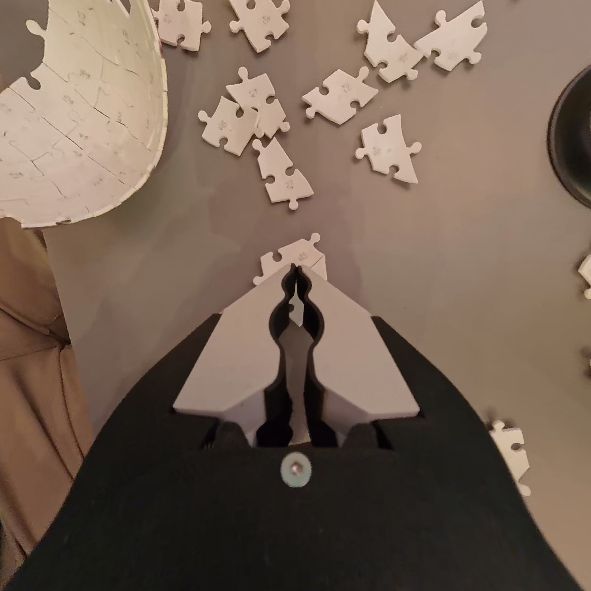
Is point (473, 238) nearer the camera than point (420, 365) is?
no
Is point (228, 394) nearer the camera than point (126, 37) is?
yes
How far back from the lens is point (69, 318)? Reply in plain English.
Maybe 16.6 cm.
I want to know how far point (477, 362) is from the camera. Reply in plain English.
Approximately 15.1 cm.
